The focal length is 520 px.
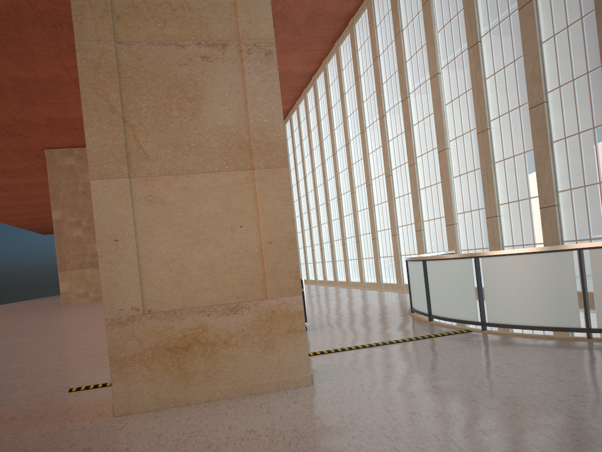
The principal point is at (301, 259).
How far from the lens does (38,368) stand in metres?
13.3

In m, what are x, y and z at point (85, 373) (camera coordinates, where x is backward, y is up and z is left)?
(-11.73, -2.55, 4.86)

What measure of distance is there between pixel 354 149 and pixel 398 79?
828 cm

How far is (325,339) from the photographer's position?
42.5ft

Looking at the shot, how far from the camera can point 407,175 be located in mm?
28551

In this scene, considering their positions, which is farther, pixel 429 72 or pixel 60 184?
pixel 60 184

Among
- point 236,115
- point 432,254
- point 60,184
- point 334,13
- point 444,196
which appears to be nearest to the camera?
point 236,115

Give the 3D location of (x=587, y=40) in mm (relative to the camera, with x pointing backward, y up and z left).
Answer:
(-15698, 6608, -8630)

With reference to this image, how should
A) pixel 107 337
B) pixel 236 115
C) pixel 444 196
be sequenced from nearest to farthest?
pixel 107 337 < pixel 236 115 < pixel 444 196

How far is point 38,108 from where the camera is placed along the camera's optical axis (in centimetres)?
4439

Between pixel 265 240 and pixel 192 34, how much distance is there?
3.41 meters

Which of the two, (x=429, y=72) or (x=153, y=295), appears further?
(x=429, y=72)

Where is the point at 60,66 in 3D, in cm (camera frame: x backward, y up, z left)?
(-3646, 1353, 1683)

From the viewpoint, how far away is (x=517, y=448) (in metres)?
4.96

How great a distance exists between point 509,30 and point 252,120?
1504 cm

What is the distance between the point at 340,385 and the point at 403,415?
1896mm

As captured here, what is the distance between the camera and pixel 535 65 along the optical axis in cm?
1776

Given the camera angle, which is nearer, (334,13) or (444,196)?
(444,196)

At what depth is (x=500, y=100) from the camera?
20013mm

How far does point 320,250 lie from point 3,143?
34.8 m

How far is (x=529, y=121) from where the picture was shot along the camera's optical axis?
60.9 ft

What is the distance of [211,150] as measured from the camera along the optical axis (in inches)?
321

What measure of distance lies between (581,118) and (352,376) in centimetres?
1264
